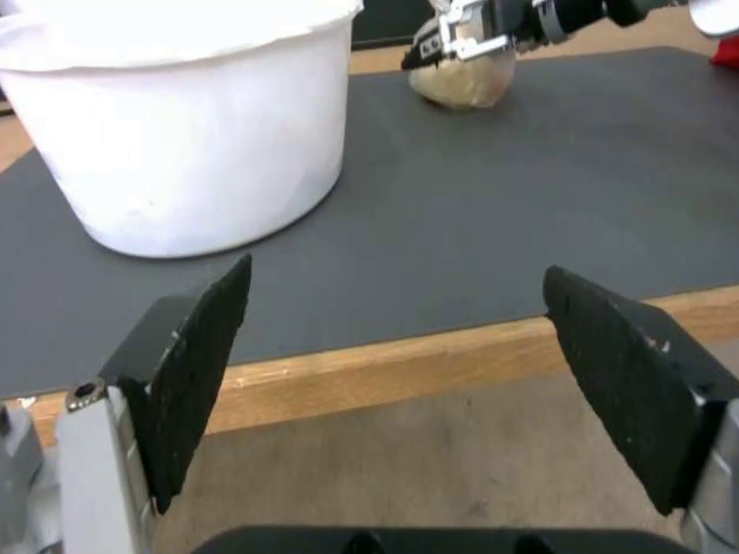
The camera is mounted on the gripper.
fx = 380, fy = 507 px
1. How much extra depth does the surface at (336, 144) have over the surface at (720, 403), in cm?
18.5 centimeters
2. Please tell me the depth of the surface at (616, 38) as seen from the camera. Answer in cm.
60.4 centimeters
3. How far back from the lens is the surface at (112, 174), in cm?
18.5 centimeters
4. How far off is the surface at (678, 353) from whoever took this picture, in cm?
8.0 centimeters
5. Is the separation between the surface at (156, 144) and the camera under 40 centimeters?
yep
